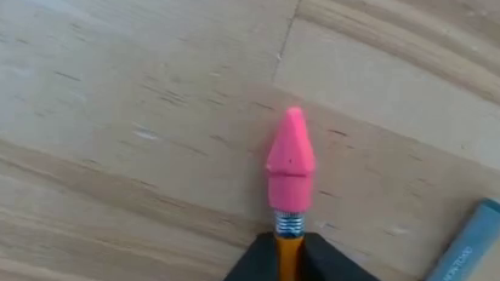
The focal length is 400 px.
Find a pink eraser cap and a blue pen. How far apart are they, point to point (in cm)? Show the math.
Pink eraser cap: pixel (291, 156), depth ≈ 9.5 cm
Blue pen: pixel (492, 217), depth ≈ 10.9 cm
Offset in the image plane ≈ 5.9 cm
Depth offset = 10.9 − 9.5 = 1.4 cm
Distance = √(offset in the image plane² + depth offset²) = √(5.9² + 1.4²) = 6.1 cm
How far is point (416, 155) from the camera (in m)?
0.11
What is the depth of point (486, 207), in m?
0.11
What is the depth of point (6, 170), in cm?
10.5
